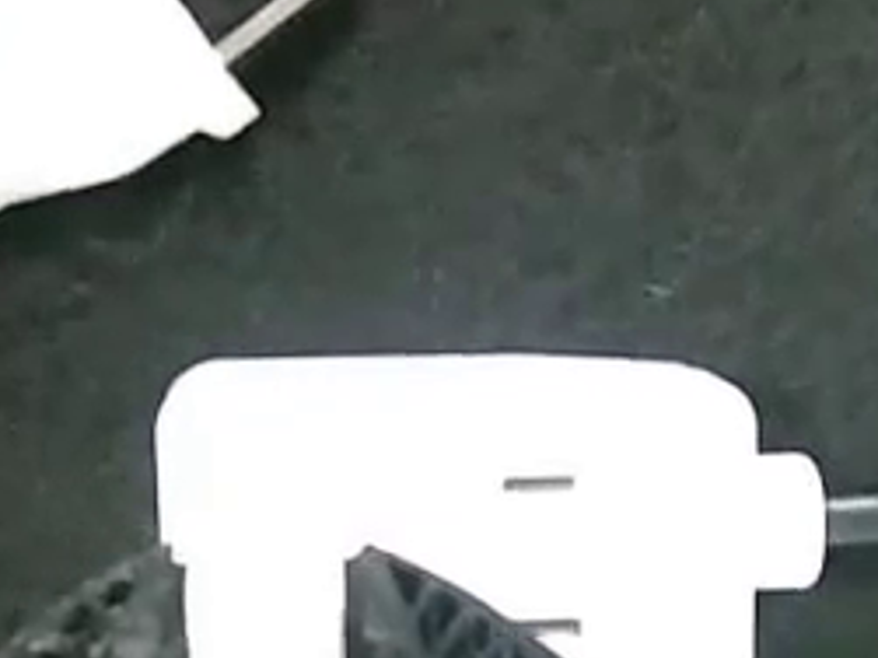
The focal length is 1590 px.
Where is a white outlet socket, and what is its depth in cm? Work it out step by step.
Location: (459, 516)
Endpoints: (187, 589), (815, 465)
Apparent size = sqrt((815 - 187)^2 + (589 - 465)^2) = 640 px
Physical size ≈ 5.8 cm
Depth = focal length * physical size / apparent size = 1590 * 5.8 / 640 = 14.4 cm
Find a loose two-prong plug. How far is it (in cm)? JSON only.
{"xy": [43, 61], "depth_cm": 12.5}
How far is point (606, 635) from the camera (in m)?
0.14
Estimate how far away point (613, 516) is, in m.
0.14
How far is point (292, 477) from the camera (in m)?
0.14
